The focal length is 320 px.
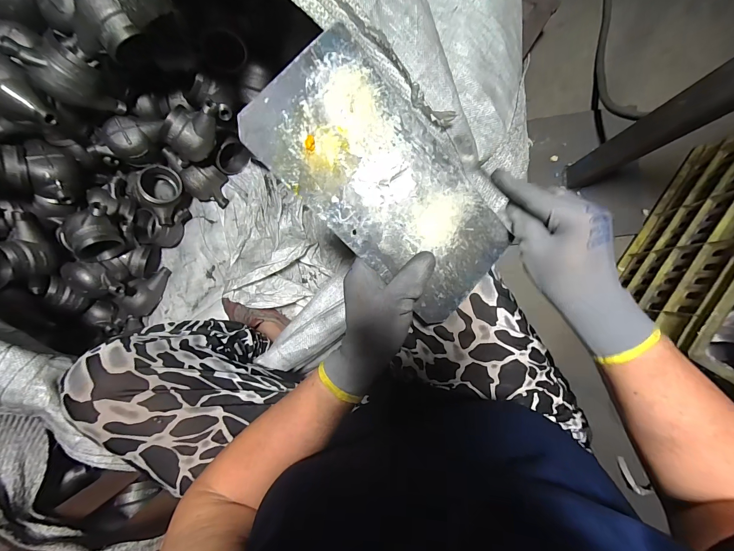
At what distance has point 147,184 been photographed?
0.711m

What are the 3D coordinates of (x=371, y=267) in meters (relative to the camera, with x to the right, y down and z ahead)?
(0.004, -0.007, 0.269)

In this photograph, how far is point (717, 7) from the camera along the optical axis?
0.700 metres

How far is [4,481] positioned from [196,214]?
57.6 centimetres

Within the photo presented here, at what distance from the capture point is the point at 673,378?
0.783ft

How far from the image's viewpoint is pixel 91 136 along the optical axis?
67.1cm

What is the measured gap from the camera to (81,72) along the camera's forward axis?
531 millimetres

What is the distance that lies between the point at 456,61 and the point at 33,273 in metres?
0.918

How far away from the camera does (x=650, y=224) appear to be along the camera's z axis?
725 millimetres

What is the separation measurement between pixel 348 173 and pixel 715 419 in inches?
12.83

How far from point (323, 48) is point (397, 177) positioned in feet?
0.357

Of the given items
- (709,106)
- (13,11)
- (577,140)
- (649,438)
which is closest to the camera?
(649,438)

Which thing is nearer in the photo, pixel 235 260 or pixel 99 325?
pixel 235 260

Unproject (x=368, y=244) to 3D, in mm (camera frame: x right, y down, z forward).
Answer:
(1, -26, 266)

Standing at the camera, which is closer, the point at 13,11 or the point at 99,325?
the point at 13,11

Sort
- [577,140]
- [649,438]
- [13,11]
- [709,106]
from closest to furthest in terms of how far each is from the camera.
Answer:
[649,438]
[709,106]
[13,11]
[577,140]

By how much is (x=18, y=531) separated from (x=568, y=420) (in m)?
0.698

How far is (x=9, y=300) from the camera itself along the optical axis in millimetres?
635

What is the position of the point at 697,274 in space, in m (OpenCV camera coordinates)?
(0.551, -0.002, 0.533)

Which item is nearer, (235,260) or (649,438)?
(649,438)

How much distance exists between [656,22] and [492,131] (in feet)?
2.125

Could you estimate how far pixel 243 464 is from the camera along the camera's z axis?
281mm

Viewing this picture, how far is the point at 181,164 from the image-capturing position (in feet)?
2.303
